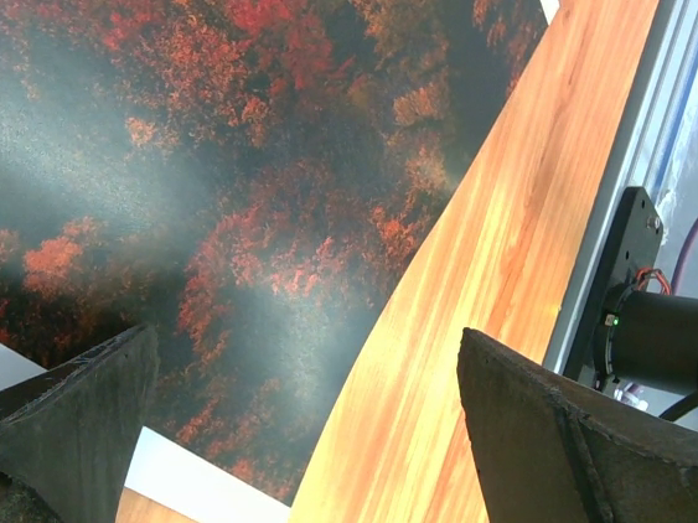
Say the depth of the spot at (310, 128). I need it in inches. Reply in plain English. The spot at (310, 128) has a depth from the camera of 7.1in.
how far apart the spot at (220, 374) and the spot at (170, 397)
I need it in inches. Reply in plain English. From the spot at (220, 374) to the spot at (170, 397) it is 0.7in.
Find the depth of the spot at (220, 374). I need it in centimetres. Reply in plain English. The camera sees the spot at (220, 374) at a depth of 16.7cm.
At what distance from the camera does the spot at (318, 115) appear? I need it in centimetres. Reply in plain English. In this image, the depth of the spot at (318, 115) is roughly 18.1cm.
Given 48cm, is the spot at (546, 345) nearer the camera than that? Yep.
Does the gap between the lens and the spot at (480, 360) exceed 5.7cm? Yep.
